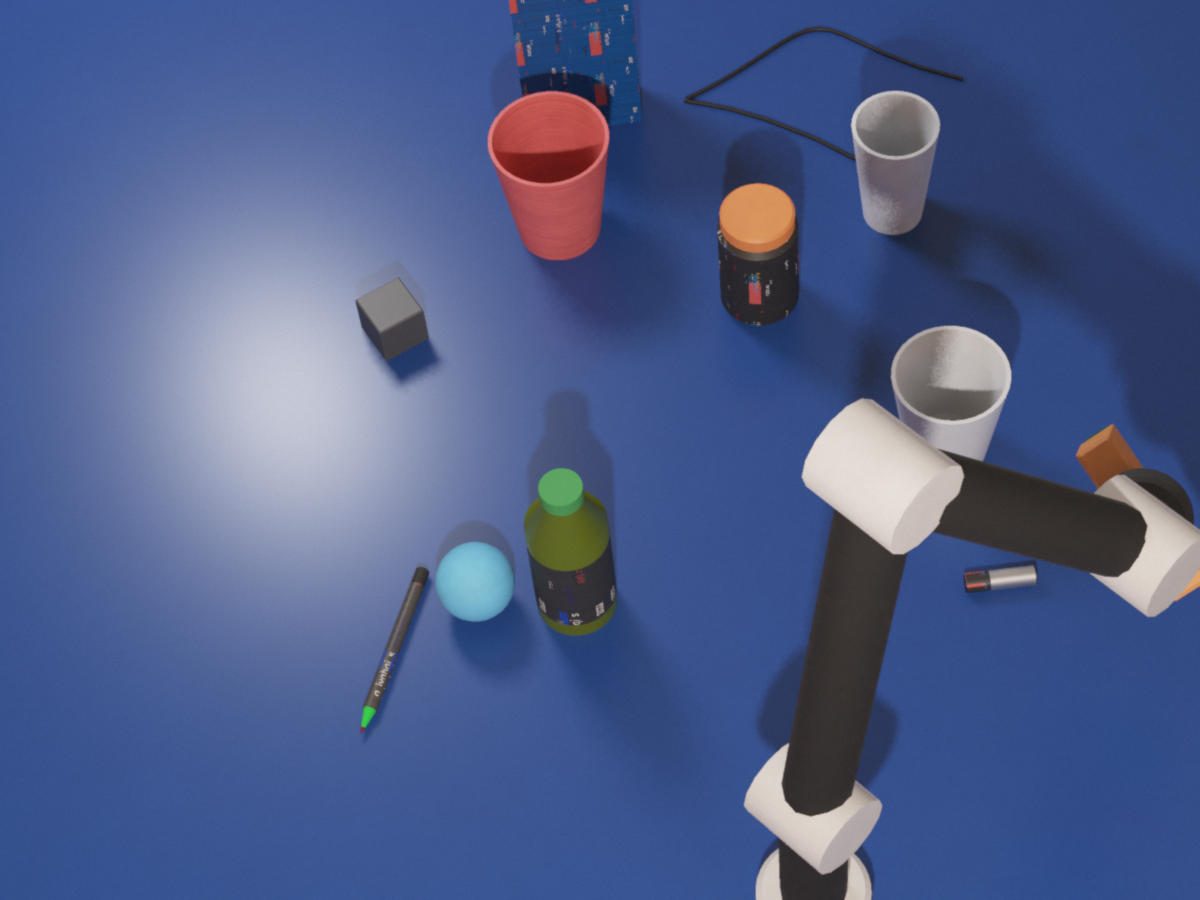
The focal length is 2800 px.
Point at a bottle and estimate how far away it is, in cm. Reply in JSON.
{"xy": [570, 555], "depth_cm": 191.0}
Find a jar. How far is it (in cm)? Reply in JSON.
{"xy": [758, 254], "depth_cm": 205.9}
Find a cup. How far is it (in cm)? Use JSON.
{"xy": [951, 388], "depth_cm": 205.6}
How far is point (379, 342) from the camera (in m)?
2.126
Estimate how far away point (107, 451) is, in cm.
211.4
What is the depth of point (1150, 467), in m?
2.045
